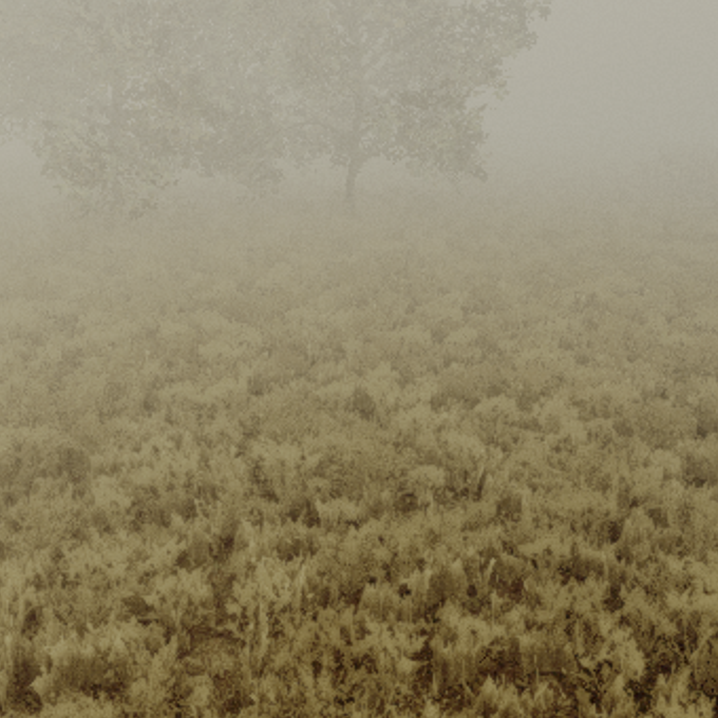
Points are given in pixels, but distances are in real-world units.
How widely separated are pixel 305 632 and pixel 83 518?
9.39 ft

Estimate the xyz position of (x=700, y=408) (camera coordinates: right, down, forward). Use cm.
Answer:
(436, 58, 861)

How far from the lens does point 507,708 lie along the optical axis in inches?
179

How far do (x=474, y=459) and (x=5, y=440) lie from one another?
4.62 m

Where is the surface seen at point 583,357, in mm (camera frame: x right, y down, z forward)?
(3539, -71, 10544)

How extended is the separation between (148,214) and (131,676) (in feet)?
51.7

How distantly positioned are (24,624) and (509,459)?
4.77 meters

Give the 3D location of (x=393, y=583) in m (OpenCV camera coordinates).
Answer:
(0.28, 1.66, 5.46)

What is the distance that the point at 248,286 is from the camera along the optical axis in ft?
45.0

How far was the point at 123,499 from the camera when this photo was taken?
6.28 m

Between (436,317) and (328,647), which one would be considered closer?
(328,647)

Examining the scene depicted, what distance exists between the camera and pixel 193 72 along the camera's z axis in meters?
18.6

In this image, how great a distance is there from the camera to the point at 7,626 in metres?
4.98

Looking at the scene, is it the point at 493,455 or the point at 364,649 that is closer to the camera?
the point at 364,649

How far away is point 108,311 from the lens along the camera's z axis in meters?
11.4

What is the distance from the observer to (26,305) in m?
10.9

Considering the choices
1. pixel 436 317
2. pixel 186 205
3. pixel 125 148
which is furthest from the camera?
pixel 186 205

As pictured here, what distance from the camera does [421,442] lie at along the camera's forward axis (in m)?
7.53

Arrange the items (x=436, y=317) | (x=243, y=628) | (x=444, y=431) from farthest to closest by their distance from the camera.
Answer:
(x=436, y=317)
(x=444, y=431)
(x=243, y=628)

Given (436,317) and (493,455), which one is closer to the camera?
(493,455)

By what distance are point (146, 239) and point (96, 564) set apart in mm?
11935

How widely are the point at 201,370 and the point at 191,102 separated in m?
10.5
